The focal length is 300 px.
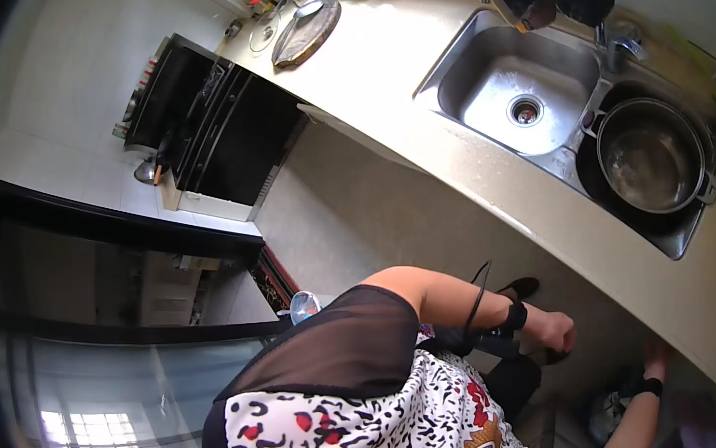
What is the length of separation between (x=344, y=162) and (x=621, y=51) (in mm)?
1552

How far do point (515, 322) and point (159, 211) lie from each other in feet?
6.990

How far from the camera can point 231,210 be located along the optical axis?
223.8 centimetres

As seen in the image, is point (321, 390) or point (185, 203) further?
point (185, 203)

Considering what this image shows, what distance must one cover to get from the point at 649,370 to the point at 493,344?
39.1 centimetres

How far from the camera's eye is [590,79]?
20.51 inches

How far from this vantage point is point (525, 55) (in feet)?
2.126

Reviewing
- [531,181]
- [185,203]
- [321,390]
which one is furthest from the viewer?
[185,203]

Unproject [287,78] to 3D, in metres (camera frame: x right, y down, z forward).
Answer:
(-0.317, -0.592, 1.108)

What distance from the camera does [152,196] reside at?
5.929 feet

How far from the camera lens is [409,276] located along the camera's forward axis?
35.9cm

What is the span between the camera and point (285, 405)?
107 mm

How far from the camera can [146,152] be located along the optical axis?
6.871ft

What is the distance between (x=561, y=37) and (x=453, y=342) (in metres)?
0.745

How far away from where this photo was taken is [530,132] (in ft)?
2.259

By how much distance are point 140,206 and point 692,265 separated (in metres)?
2.676

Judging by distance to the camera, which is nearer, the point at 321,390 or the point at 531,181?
the point at 321,390

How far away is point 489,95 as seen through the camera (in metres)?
0.766

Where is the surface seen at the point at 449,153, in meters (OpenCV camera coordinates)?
(0.196, -0.155, 0.612)

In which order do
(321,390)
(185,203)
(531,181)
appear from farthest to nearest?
(185,203) → (531,181) → (321,390)

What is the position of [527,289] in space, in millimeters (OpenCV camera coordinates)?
(718, 292, 1114)

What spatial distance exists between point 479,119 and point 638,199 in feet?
1.647
